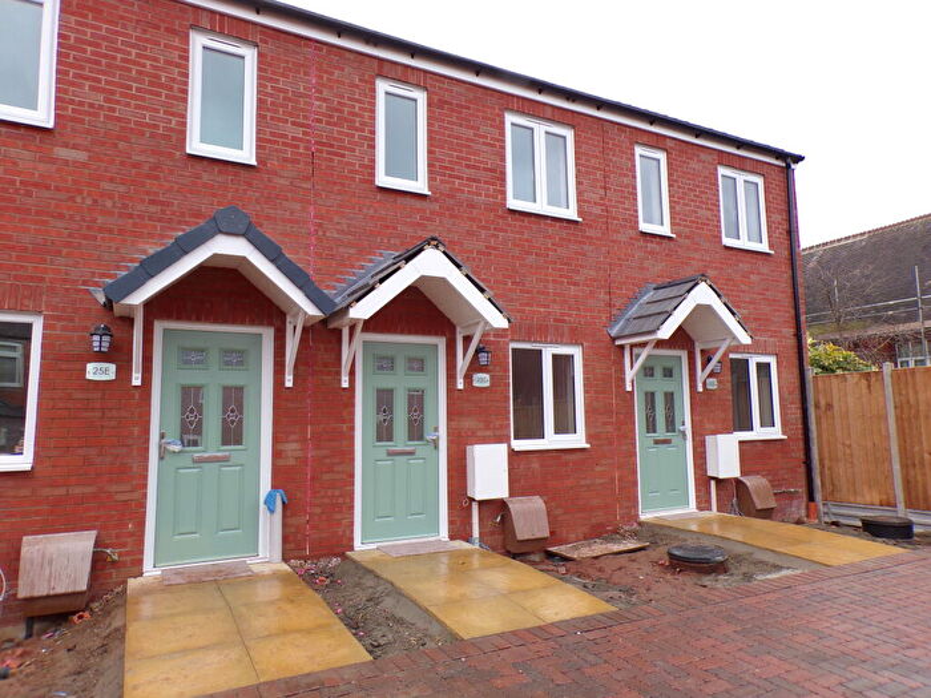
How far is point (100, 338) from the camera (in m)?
5.117
